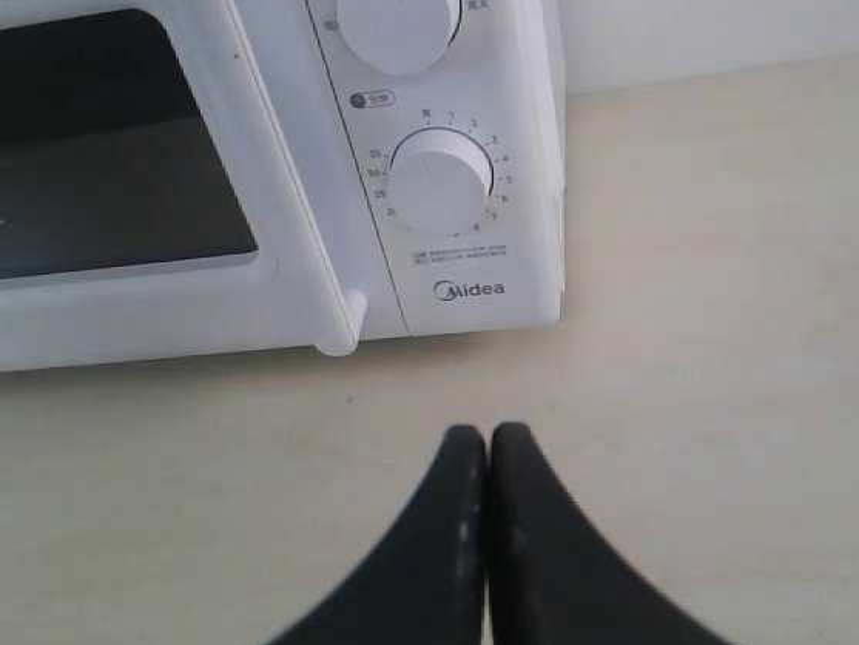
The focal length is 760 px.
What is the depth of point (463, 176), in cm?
32.3
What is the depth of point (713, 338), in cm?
38.4
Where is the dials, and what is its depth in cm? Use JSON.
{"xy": [440, 184], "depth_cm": 32.8}
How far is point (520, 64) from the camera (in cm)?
31.4
